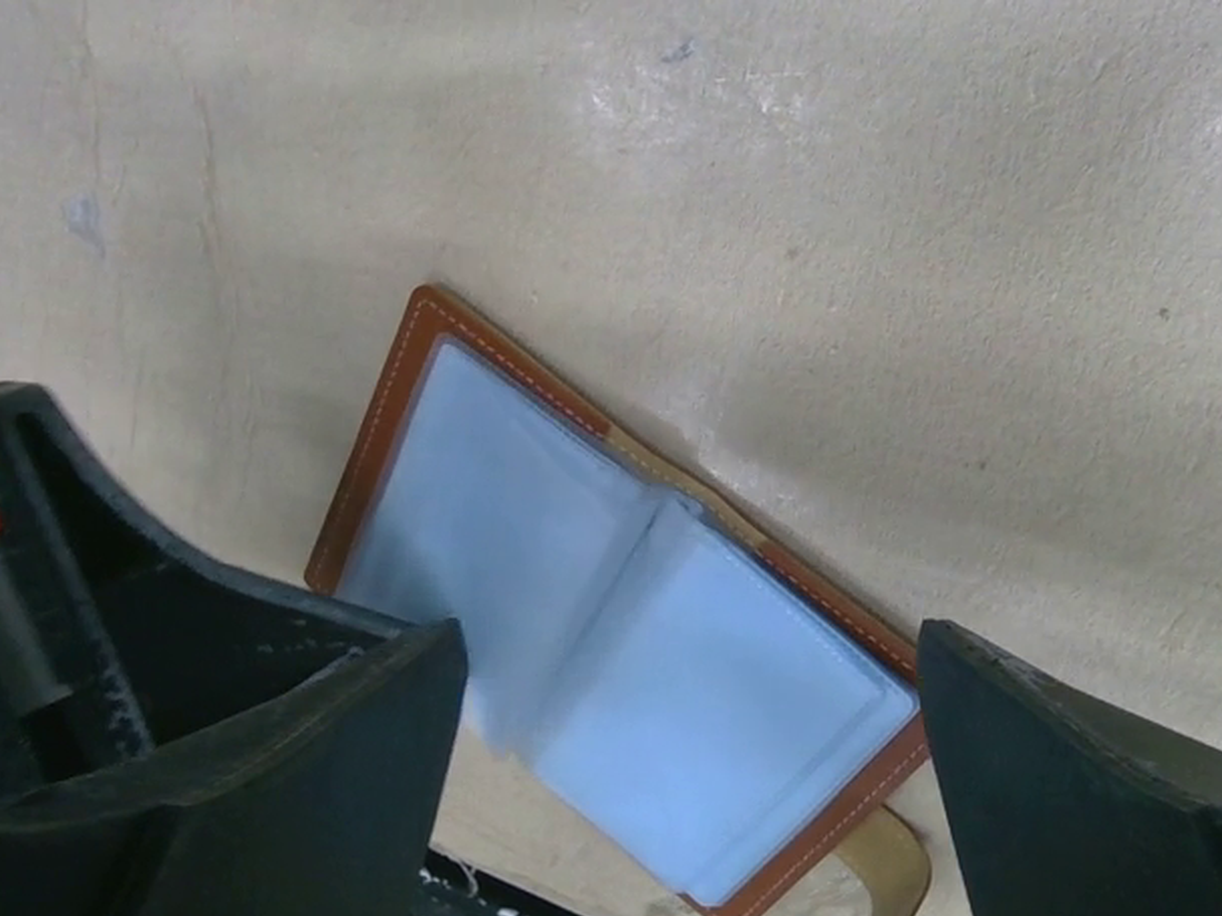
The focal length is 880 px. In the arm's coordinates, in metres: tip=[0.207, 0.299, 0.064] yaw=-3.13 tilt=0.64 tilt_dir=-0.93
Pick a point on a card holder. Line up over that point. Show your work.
Card holder: at (691, 683)
Where the gripper would land: (783, 549)
Offset right in the image ≈ -0.018 m
Offset up in the image ≈ -0.034 m
Image right, in the arm's axes = (cos(yaw), sin(yaw)) = (cos(-3.13), sin(-3.13)) = (-1.000, -0.012)
Image up, in the arm's axes = (-sin(yaw), cos(yaw)) = (0.012, -1.000)
Move = offset right × image right + offset up × image up = -0.018 × (-1.000, -0.012) + (-0.034) × (0.012, -1.000) = (0.018, 0.034) m
Target = tip + move = (0.207, 0.299) + (0.018, 0.034) = (0.225, 0.333) m
Distance to move = √(0.018² + 0.034²) = 0.038 m
Lined up already (within 0.02 m)? 0.038 ≥ 0.02, so no
